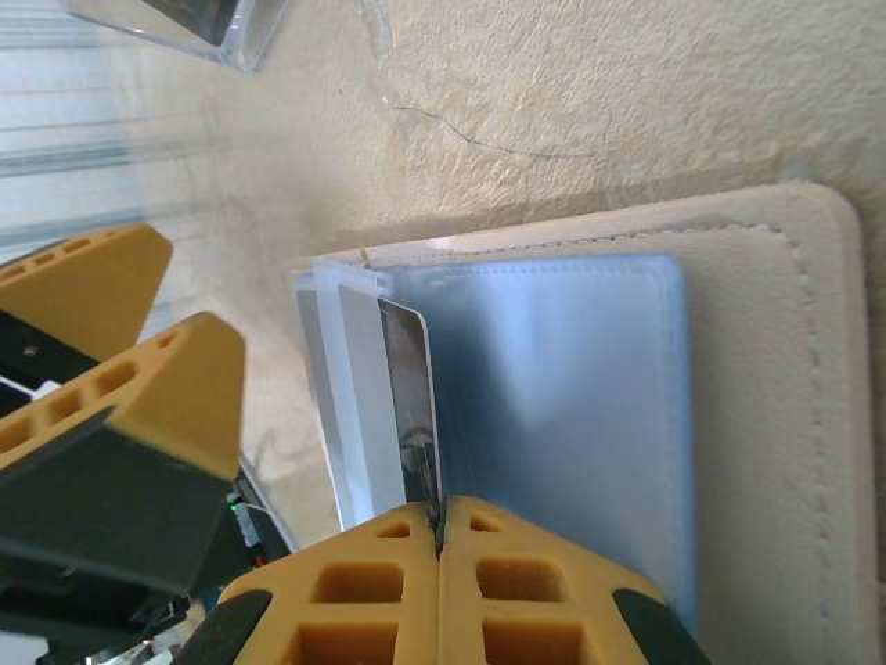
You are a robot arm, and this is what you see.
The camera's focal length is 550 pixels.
Compute the lateral displacement of the blue pocket at (554, 416) from the center of the fingertips. Use inches.
right 0.7 inches
What's the left-right separation from the fingertips to the holder at (817, 416)? Use inches.
right 1.5 inches
How far is the dark card at (410, 402) from where the picture was taken? Use inches.
about 3.9 inches
Say the move that gets the fingers lined up with the dark card at (410, 402). Use inches.
left 0.2 inches; up 0.6 inches
